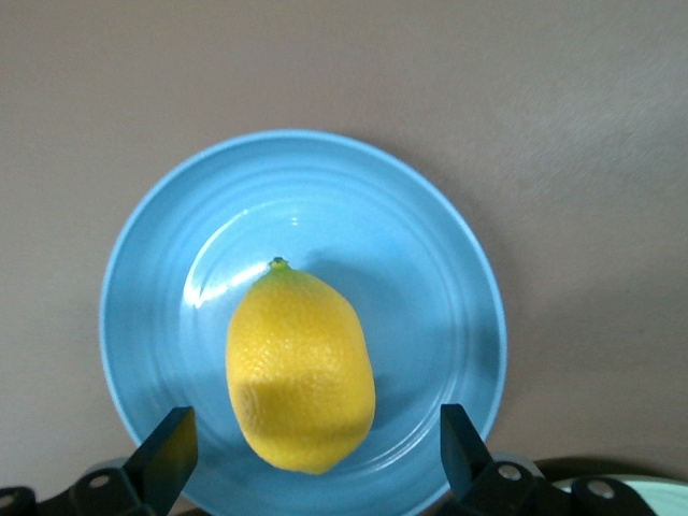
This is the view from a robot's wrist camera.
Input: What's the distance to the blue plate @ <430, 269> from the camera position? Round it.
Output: 19 centimeters
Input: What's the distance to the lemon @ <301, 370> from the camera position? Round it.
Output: 15 centimeters
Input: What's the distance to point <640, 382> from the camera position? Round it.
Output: 19 centimeters
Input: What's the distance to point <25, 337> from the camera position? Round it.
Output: 25 centimeters
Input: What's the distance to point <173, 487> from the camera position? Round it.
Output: 13 centimeters
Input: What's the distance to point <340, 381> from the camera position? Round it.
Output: 15 centimeters
